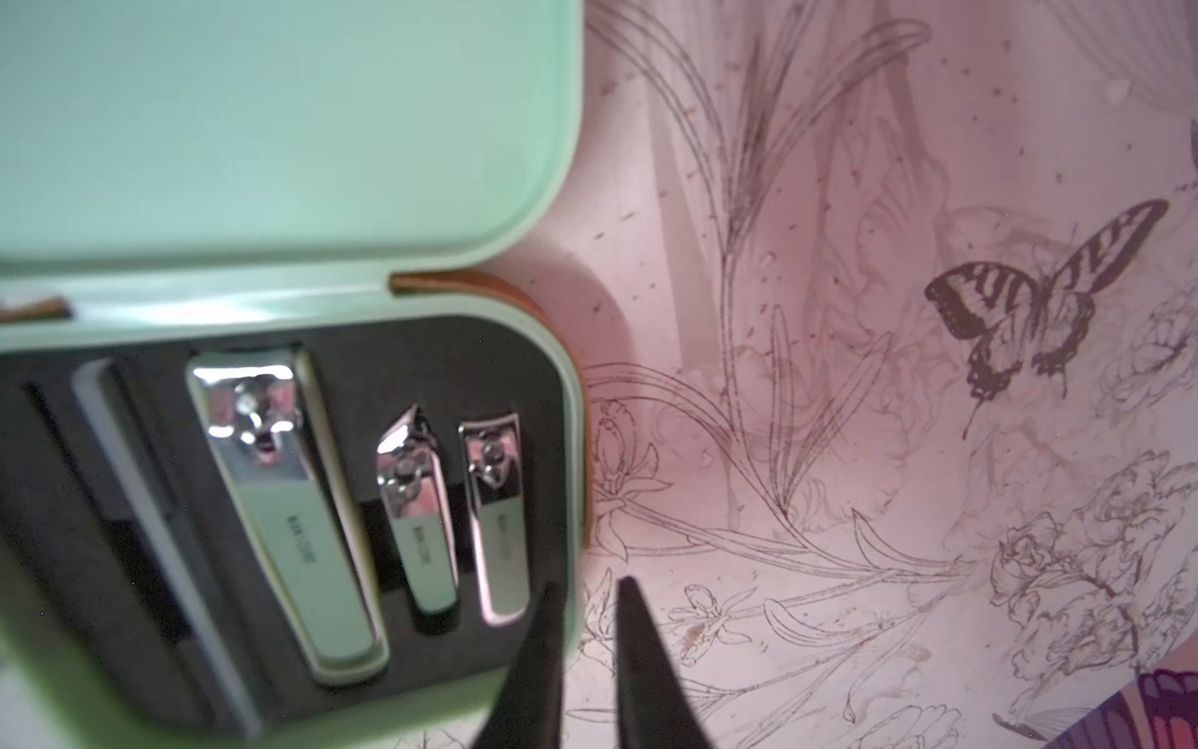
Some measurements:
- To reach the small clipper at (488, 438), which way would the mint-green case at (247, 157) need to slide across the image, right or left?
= right
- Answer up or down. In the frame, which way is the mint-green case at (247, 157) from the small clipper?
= up
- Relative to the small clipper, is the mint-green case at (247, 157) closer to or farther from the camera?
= closer
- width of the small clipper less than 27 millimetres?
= Yes
